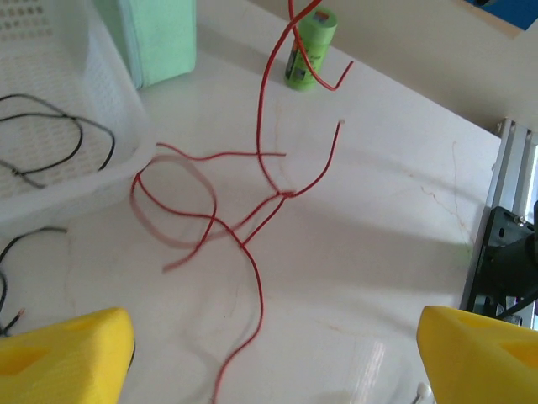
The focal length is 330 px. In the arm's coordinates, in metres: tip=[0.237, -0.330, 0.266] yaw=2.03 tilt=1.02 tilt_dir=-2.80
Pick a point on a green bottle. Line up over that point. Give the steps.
Green bottle: pixel (309, 49)
Spot straight below the gripper: (224, 381)
Error right in the picture ≈ 0.083 m
Error up in the picture ≈ 0.394 m
Picture right, in the arm's axes = (cos(yaw), sin(yaw)) = (cos(2.03), sin(2.03)) = (-0.443, 0.896)
Picture up, in the arm's axes = (-sin(yaw), cos(yaw)) = (-0.896, -0.443)
Move = error right * picture right + error up * picture up = 0.083 * (-0.443, 0.896) + 0.394 * (-0.896, -0.443) = (-0.390, -0.100) m
Goal = tip + move = (0.237, -0.330) + (-0.390, -0.100) = (-0.153, -0.430) m
Distance to move = sqrt((-0.390)^2 + (-0.100)^2) = 0.403 m
Already lined up (within 0.02 m)? 0.403 >= 0.02, so no
